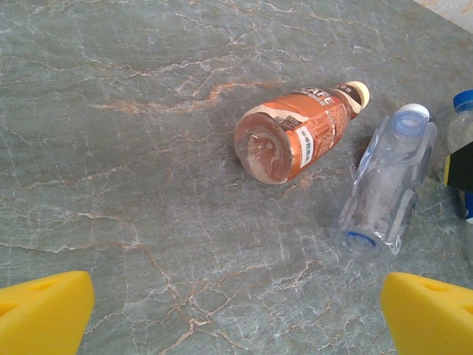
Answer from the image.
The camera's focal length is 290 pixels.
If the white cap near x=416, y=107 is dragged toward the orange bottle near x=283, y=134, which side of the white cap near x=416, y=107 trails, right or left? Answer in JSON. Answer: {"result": "right"}
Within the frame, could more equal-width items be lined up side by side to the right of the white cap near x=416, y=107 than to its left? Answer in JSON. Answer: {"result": "no"}
